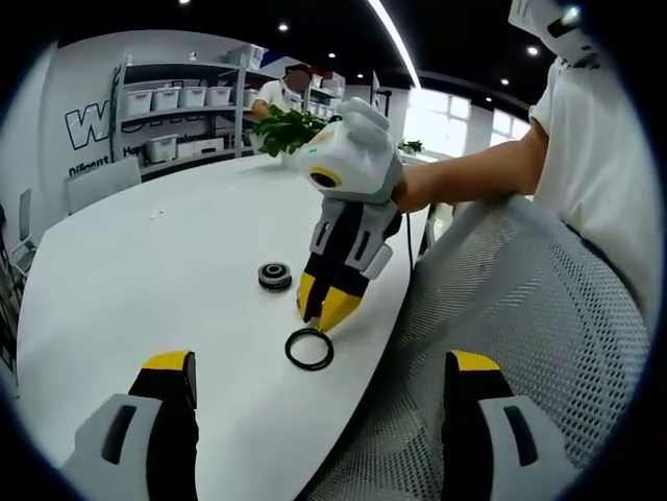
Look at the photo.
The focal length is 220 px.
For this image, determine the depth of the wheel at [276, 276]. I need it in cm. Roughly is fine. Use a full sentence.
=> Looking through the camera, the wheel at [276, 276] is about 27 centimetres away.
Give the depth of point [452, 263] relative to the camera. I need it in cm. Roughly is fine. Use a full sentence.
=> The distance between the lens and point [452, 263] is 27 centimetres.
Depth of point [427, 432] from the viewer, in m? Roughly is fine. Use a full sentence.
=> Point [427, 432] appears at a camera distance of 0.11 metres.
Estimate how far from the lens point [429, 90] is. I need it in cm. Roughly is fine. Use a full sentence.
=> In camera coordinates, point [429, 90] has a depth of 404 centimetres.
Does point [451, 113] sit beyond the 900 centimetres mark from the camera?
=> No
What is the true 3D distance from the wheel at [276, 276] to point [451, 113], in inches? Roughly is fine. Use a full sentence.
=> The actual distance between the wheel at [276, 276] and point [451, 113] is close to 241 inches.
